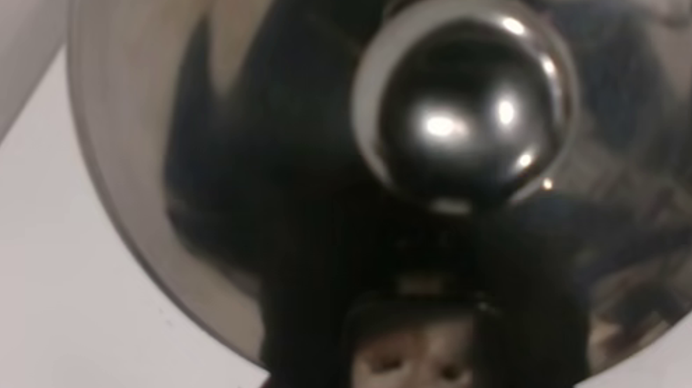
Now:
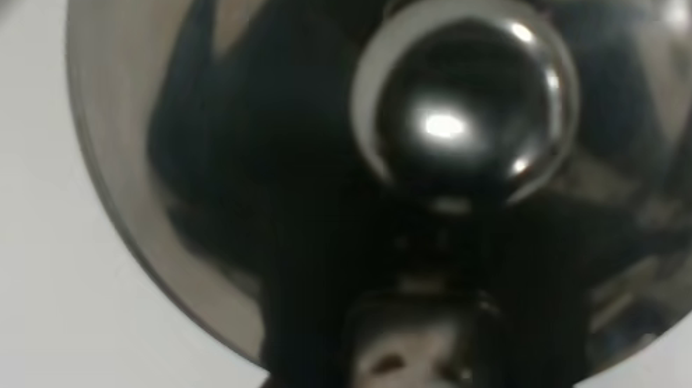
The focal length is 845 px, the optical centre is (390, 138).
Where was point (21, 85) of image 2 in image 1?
out of view
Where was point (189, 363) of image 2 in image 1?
out of view
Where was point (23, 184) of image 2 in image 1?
out of view
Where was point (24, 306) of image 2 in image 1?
out of view
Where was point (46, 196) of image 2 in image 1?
out of view
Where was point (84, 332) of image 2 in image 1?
out of view
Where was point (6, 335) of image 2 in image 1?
out of view
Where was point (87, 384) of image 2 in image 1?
out of view
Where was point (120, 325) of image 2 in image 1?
out of view
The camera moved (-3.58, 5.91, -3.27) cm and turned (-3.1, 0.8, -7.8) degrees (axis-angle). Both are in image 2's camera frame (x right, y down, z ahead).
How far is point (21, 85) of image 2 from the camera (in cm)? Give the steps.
Match in image 1: out of view, so can't triangulate
Estimated depth ~ 43.0 cm
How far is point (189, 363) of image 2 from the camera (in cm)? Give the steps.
Match in image 1: out of view, so can't triangulate
Estimated depth ~ 40.3 cm
